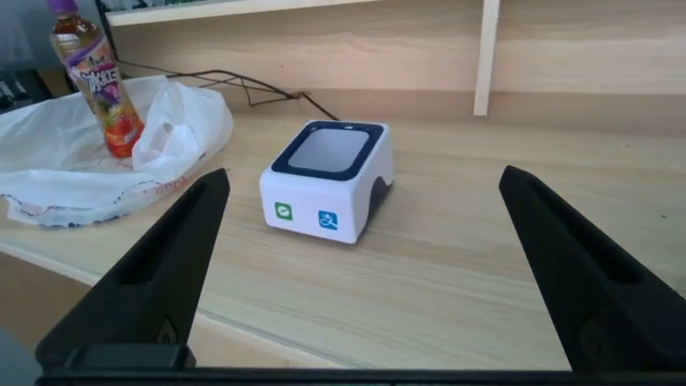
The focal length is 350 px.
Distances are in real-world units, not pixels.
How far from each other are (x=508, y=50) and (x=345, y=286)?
0.462m

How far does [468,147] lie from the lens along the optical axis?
443mm

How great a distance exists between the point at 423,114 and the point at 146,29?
2.247 ft

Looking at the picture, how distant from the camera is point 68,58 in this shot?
1.559 feet

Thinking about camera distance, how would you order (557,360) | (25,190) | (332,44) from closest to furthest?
(557,360), (25,190), (332,44)

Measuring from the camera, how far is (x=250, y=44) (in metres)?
0.730

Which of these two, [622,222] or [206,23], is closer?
[622,222]

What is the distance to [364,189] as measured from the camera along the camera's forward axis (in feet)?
1.052

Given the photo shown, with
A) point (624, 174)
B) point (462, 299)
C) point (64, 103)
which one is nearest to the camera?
point (462, 299)

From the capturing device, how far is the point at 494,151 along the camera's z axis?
0.427 meters

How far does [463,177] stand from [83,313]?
37.6 cm

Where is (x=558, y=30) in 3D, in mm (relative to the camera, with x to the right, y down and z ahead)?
(310, -233, 499)

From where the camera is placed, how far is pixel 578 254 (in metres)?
0.081

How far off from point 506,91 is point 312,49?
35.8cm

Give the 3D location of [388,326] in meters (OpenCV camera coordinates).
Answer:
(0.035, 0.095, 0.256)

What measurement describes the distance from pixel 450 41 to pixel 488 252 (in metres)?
0.405

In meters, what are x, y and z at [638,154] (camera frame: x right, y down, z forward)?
(0.323, -0.044, 0.383)

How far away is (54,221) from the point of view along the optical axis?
1.358 ft

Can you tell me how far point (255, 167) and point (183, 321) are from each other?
39.7 cm

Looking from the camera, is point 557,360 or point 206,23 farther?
point 206,23

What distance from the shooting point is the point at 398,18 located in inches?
22.99

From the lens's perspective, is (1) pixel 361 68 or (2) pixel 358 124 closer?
(2) pixel 358 124

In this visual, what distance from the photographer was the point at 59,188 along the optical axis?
16.30 inches
